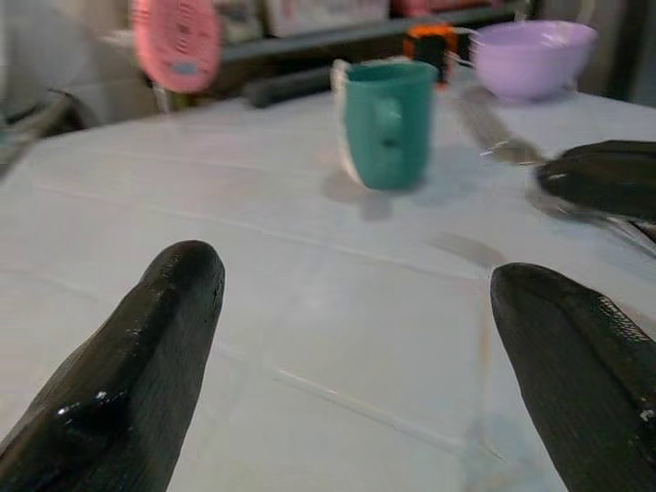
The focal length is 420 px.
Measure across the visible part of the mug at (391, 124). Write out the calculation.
Actual span ≈ 7.2 cm
Edge pixels: (340, 128), (432, 122)
Span in the image = sqrt((432 - 340)^2 + (128 - 122)^2) = 92 px
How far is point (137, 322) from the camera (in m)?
0.065
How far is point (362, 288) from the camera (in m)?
0.250
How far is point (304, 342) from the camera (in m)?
0.215
